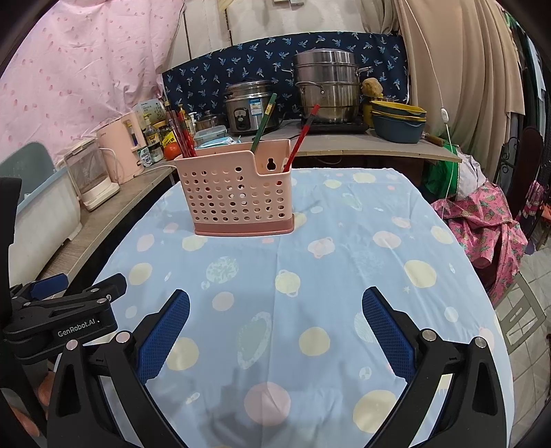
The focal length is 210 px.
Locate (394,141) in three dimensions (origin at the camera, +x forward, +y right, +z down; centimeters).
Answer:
(67.3, 44.7, -34.2)

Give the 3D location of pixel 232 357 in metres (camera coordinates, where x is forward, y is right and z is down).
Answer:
(0.201, -0.049, 0.138)

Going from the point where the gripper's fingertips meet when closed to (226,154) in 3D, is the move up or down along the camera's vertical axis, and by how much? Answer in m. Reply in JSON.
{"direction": "up", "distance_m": 0.145}

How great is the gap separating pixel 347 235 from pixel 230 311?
21.4 centimetres

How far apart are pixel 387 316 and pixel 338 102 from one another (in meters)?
0.846

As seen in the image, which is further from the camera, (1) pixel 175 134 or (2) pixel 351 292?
(1) pixel 175 134

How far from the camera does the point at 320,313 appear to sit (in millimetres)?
235

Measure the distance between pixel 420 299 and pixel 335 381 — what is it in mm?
150

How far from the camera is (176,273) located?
1.011 ft

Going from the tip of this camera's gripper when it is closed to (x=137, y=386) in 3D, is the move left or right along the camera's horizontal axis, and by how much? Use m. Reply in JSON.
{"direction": "left", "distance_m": 0.039}

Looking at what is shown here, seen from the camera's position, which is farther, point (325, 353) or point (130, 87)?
point (130, 87)

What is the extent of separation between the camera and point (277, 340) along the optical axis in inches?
8.45

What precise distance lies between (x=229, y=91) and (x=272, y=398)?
3.448 ft

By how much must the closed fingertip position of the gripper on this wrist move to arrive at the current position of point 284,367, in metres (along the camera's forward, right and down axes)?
(0.059, 0.007, 0.104)

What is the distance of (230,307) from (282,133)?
0.815 m

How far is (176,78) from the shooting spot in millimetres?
954

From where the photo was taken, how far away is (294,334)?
0.714 feet

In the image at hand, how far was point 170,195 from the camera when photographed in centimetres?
53.0

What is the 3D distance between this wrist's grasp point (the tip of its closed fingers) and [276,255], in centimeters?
18.9

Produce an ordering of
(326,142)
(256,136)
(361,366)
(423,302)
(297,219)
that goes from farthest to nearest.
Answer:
1. (326,142)
2. (297,219)
3. (256,136)
4. (423,302)
5. (361,366)

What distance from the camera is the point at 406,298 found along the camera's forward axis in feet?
0.742

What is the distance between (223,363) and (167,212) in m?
0.377

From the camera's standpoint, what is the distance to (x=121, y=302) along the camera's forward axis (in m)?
0.265

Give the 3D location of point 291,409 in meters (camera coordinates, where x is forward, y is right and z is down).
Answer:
(0.151, 0.014, 0.170)

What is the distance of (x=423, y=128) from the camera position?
0.610 m

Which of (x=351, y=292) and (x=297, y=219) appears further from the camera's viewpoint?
(x=297, y=219)

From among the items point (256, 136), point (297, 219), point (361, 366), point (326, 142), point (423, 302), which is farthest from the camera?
point (326, 142)
